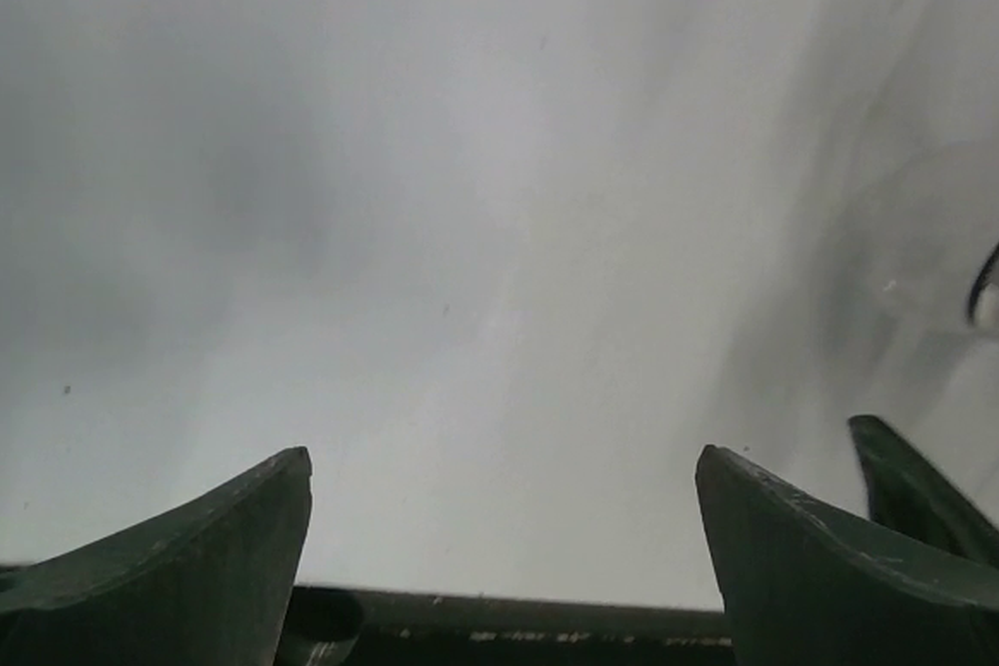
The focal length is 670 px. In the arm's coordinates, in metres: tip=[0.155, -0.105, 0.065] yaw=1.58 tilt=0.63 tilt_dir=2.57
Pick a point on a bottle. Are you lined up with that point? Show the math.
Bottle: at (956, 229)
Spot straight below the gripper: (431, 378)
Offset right in the picture ≈ 0.215 m
Offset up in the picture ≈ 0.031 m
Picture right, in the arm's axes = (cos(yaw), sin(yaw)) = (cos(1.58), sin(1.58)) = (-0.009, 1.000)
Picture up, in the arm's axes = (-sin(yaw), cos(yaw)) = (-1.000, -0.009)
Move = offset right · picture right + offset up · picture up = 0.215 · (-0.009, 1.000) + 0.031 · (-1.000, -0.009) = (-0.033, 0.215) m
Goal = tip + move = (0.155, -0.105) + (-0.033, 0.215) = (0.122, 0.110) m
Distance to move = √((-0.033)² + 0.215²) = 0.218 m
Lined up (within 0.02 m)? 0.218 ≥ 0.02, so no
